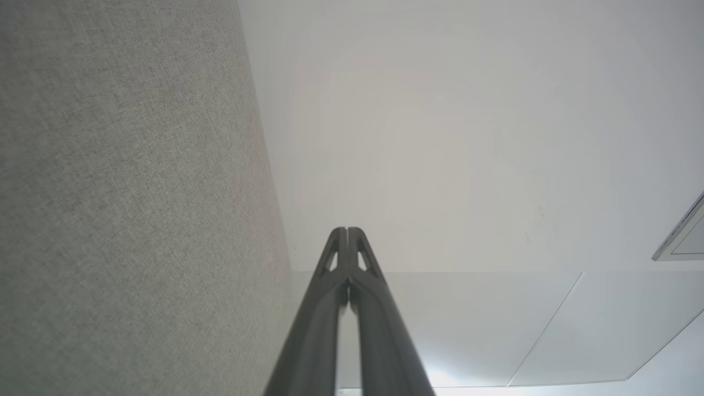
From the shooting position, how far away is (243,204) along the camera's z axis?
30.9 centimetres

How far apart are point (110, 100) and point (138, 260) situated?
91mm

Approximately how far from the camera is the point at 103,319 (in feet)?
0.446

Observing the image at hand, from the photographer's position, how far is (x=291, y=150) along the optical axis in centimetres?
50.5

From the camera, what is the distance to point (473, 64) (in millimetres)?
407

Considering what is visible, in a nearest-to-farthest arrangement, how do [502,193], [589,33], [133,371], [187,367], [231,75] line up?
[133,371], [187,367], [231,75], [589,33], [502,193]

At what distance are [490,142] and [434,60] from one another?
0.537 ft

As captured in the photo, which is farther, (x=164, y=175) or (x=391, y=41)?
(x=391, y=41)

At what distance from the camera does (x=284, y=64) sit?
0.434 metres

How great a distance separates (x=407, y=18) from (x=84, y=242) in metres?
0.456

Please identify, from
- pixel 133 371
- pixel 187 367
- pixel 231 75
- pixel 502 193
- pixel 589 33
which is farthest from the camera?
pixel 502 193

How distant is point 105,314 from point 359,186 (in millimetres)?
431

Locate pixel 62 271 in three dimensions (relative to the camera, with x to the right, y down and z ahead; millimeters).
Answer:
(-132, 28, 116)

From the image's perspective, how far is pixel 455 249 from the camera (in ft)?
2.003

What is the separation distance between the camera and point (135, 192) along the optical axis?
154 millimetres

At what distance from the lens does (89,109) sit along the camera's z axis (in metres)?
0.127

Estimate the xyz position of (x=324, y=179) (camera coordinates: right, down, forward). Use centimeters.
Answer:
(-5.3, -5.9, 52.9)

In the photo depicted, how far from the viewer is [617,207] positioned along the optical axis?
536 mm

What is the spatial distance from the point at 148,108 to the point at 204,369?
0.206 meters

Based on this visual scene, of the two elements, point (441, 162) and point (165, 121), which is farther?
point (441, 162)

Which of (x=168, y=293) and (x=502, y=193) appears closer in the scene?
(x=168, y=293)

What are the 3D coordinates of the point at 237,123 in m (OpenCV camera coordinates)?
(-0.129, -0.098, 0.304)

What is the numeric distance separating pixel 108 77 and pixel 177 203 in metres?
0.084
